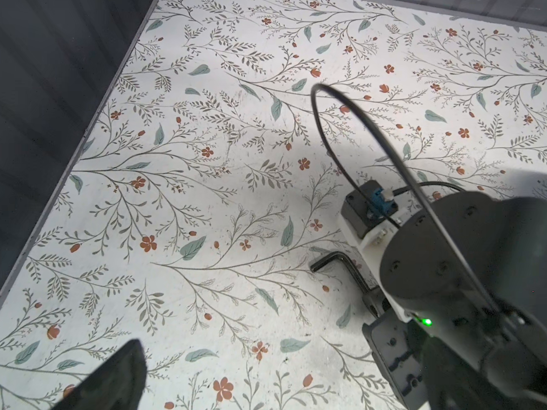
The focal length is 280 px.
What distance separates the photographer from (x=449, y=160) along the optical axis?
1.225 feet

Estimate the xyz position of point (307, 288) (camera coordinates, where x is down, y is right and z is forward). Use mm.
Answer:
(86, 39, 315)

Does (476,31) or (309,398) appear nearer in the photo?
(309,398)

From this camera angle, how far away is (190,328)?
0.301 metres

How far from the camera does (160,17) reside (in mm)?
457

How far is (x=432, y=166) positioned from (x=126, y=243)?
15.51 inches

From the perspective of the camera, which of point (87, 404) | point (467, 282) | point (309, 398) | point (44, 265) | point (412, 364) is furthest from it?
point (44, 265)

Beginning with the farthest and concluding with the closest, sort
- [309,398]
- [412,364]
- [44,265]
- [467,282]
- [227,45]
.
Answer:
[227,45] > [44,265] > [309,398] > [412,364] > [467,282]

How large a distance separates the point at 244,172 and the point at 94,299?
0.210 metres

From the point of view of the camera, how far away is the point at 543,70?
1.420 ft

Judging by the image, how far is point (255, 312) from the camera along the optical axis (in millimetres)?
306

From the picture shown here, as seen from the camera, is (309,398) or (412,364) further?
(309,398)

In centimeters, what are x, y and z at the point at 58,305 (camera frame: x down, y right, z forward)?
(9.8, -22.5, 30.7)

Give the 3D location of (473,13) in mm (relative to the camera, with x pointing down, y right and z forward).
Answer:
(-339, 379, 506)

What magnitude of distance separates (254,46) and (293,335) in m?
0.392

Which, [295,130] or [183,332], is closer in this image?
[183,332]

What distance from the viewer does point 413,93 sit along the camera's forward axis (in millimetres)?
414

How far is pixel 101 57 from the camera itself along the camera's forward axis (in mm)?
434

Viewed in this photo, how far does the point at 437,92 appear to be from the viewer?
1.362 feet

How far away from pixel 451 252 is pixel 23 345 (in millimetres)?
385

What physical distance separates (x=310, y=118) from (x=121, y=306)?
0.315 metres

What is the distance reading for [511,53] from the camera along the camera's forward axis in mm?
445
